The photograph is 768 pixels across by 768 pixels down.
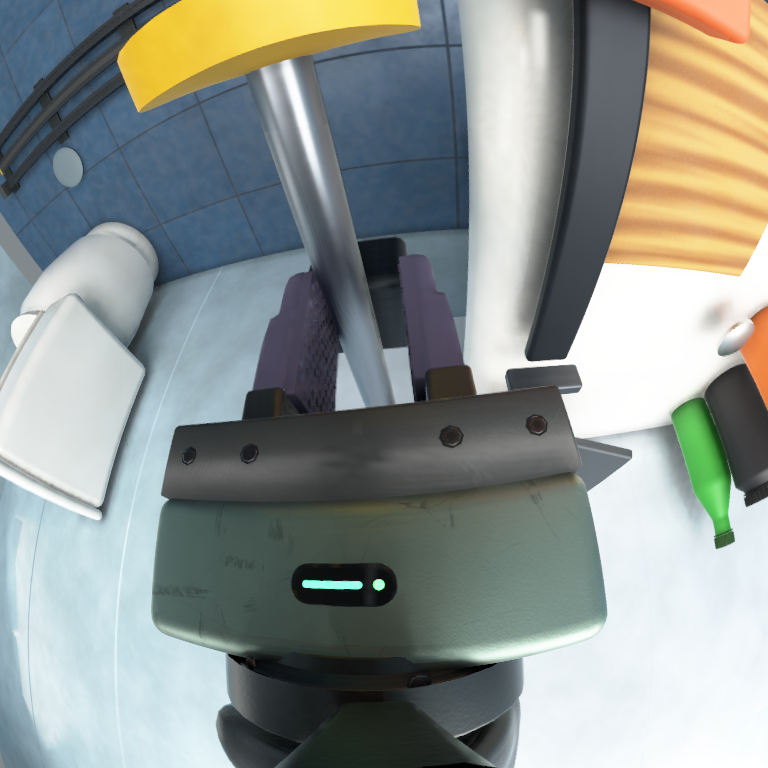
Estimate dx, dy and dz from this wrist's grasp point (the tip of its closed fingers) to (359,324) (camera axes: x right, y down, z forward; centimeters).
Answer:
(-0.3, 0.9, 0.5)

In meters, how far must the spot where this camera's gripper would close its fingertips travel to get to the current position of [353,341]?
0.02

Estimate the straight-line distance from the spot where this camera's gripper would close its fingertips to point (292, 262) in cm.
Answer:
107.9

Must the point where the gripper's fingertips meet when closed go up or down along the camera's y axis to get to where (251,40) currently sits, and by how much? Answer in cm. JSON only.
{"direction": "up", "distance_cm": 2.4}

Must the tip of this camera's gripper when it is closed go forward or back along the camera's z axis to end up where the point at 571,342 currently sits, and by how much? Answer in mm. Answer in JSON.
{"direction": "forward", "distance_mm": 78}

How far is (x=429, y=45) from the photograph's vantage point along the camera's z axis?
0.54 metres

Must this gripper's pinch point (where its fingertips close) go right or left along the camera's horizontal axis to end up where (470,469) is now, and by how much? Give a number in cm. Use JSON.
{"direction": "right", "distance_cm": 2.3}

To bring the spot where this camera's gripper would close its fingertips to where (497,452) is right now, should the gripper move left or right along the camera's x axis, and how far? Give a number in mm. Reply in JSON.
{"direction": "right", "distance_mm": 29}

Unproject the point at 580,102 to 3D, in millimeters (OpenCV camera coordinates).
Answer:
(78, -112, 82)

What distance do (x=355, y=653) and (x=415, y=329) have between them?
0.08 m

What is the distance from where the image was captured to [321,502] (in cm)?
6.1

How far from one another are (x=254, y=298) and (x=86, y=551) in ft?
3.12

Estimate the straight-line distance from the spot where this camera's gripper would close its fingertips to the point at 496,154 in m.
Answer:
0.12

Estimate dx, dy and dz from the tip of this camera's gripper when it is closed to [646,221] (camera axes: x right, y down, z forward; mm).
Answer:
(170, -68, 17)

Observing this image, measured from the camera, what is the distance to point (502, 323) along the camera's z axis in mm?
249

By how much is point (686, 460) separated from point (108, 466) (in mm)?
1256

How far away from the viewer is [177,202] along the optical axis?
0.91m

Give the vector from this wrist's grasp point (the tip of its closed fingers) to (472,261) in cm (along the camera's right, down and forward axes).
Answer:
(7.4, -6.0, 10.6)

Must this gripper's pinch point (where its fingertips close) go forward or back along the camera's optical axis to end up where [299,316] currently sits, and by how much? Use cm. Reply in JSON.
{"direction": "back", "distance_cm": 2.7}

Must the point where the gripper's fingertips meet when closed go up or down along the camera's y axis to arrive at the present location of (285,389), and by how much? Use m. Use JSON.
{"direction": "down", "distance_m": 0.034}
